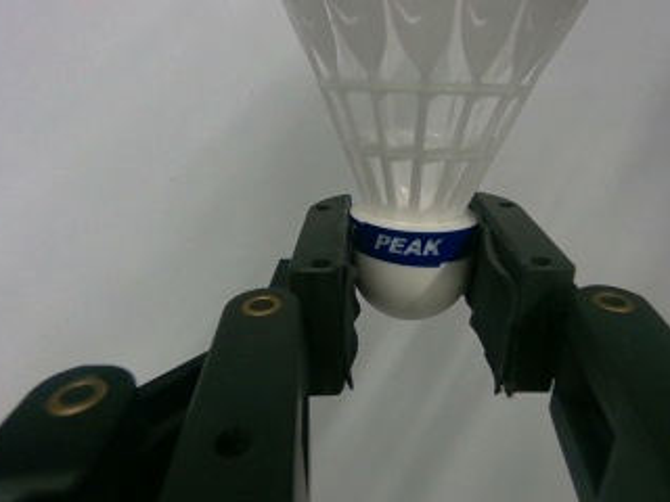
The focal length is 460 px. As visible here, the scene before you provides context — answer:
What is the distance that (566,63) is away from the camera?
0.626 ft

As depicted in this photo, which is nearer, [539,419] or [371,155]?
[371,155]

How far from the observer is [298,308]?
0.255 ft

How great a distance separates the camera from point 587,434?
0.069m

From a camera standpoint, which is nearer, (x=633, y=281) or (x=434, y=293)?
(x=434, y=293)

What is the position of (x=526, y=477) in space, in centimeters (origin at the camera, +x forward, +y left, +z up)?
(13.7, -6.0, -7.2)

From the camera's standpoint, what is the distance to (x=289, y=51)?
0.640 feet

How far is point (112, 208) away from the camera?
0.172 meters

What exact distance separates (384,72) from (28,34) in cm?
19.1

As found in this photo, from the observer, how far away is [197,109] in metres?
0.186

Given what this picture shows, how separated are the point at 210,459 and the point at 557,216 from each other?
15.7 cm

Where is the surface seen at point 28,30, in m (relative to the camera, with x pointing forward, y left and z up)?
(0.201, 0.126, 0.092)

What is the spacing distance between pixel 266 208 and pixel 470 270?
93 mm

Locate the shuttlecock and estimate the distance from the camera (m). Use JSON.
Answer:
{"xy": [428, 157], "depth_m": 0.086}

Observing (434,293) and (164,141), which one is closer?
(434,293)

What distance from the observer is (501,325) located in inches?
3.23

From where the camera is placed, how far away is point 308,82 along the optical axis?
0.189m

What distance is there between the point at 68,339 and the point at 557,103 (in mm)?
205
